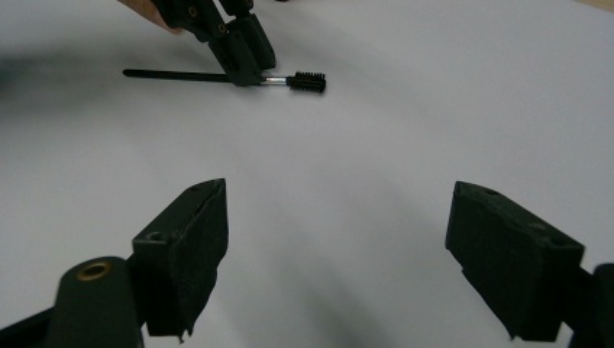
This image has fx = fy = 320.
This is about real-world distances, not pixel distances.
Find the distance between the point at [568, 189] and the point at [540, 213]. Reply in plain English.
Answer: distance from the point at [568, 189] to the point at [540, 213] is roughly 2.7 centimeters
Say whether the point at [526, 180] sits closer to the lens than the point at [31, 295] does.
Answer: no
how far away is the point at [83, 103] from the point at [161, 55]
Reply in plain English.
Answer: The point at [83, 103] lies at a distance from the point at [161, 55] of about 7.4 centimeters.
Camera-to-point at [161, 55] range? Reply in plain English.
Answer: The range from the camera to the point at [161, 55] is 27.3 centimeters.
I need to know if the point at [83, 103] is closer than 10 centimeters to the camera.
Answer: no
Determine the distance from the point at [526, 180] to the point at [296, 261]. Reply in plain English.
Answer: The distance of the point at [526, 180] from the point at [296, 261] is about 14.1 centimeters.
